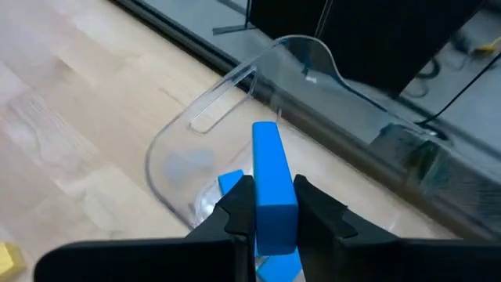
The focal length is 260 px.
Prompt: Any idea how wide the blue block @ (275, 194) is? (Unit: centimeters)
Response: 1.4 cm

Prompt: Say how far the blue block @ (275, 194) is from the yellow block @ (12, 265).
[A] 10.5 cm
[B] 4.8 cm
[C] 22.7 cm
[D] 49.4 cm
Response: C

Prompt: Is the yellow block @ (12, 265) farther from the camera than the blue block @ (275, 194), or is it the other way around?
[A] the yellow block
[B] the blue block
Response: A

